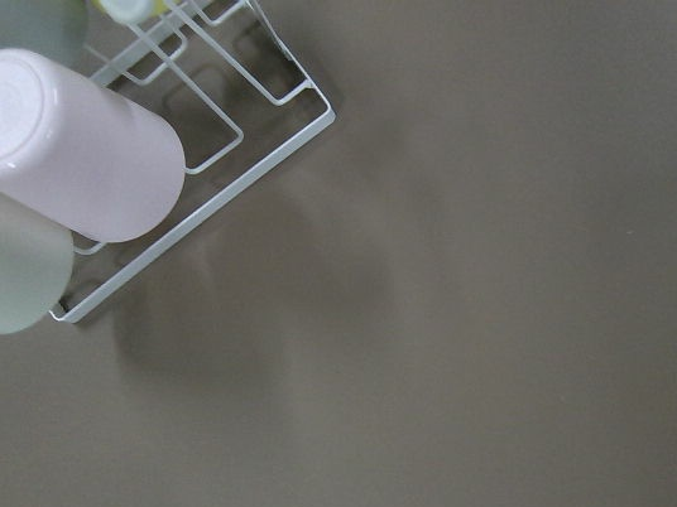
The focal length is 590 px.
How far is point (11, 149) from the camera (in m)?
0.242
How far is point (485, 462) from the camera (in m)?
0.357
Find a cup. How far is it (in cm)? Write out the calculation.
Position in the image: (91, 160)
Endpoints: (43, 215), (106, 90)
Size in pixels = √((106 − 43)² + (215 − 90)²) = 140 px
Physical size ≈ 6.6 cm
Distance = focal length × physical size ÷ size in pixels = 590 × 6.6 ÷ 140 = 27.8 cm
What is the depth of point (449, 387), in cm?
36.4
